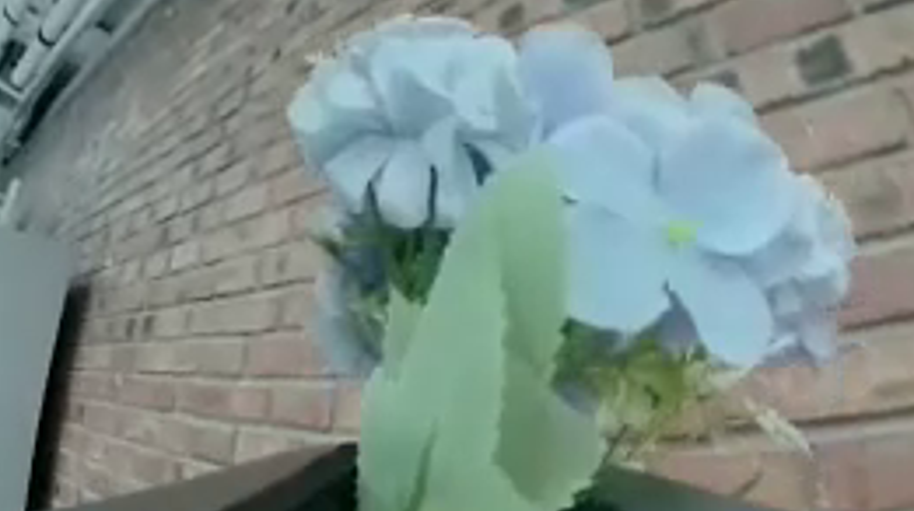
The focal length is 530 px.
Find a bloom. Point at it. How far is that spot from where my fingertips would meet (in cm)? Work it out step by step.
Where the fingertips would meet: at (381, 445), depth: about 10.7 cm
Bloom: at (421, 110), depth: about 9.8 cm
Forward = object depth - fingertip depth = 9.8 - 10.7 = -0.9 cm
Right of the fingertips: about 0.9 cm
Down from the fingertips: about -6.9 cm
Total distance = sqrt(forward^2 + right^2 + down^2) = sqrt((-0.9)^2 + 0.9^2 + (-6.9)^2) = 7.0 cm
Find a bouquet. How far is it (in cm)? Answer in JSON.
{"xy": [621, 201], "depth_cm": 9.2}
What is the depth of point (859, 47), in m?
0.331
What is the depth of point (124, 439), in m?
0.815
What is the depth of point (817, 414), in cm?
27.9
